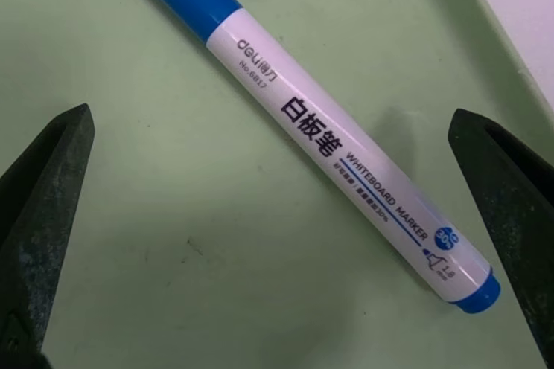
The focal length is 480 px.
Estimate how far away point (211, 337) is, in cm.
14.0
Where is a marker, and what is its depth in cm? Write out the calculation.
Position in the image: (345, 141)
Opposite edges: (289, 135), (330, 96)
Size in pixels = √((330 − 289)² + (135 − 96)²) = 57 px
True size ≈ 1.6 cm
Depth = focal length × true size / size in pixels = 480 × 1.6 / 57 = 13.5 cm
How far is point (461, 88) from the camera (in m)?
0.15
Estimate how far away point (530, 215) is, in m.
0.09
